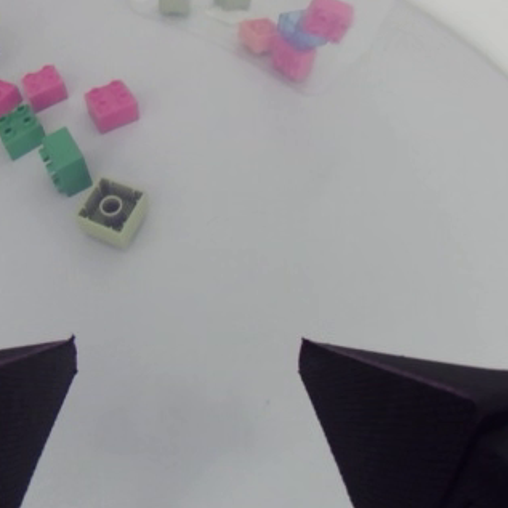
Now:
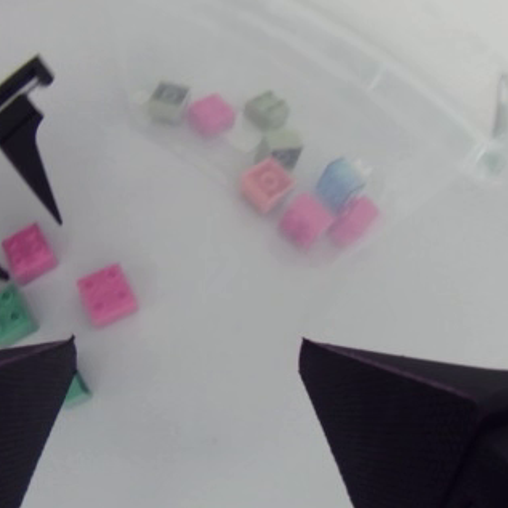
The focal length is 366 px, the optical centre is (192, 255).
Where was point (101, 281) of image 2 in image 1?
[105, 91]
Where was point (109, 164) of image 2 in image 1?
[115, 35]
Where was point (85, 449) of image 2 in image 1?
[80, 234]
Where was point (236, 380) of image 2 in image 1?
[231, 169]
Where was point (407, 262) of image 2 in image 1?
[390, 102]
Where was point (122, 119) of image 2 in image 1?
[125, 10]
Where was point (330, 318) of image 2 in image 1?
[319, 130]
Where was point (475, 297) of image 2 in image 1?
[465, 142]
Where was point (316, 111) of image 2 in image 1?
out of view
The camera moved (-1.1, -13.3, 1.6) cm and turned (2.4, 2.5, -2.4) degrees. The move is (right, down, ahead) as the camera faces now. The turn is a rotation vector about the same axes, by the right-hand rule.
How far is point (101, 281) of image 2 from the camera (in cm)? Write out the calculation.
Same point in image 1: (105, 91)
Lens distortion: too large to triangulate
Depth ≈ 23.6 cm
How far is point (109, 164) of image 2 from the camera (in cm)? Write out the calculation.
Same point in image 1: (115, 35)
Lens distortion: too large to triangulate
Depth ≈ 30.2 cm
